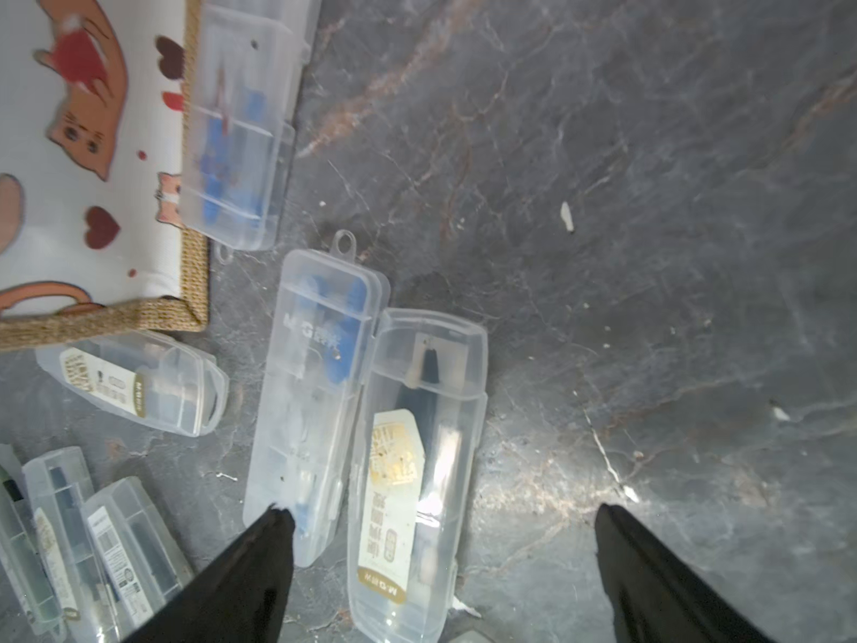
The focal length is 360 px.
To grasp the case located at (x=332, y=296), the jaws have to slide left.
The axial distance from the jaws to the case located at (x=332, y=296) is 6.3 centimetres.
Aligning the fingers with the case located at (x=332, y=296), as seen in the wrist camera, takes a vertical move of 3.5 centimetres up.
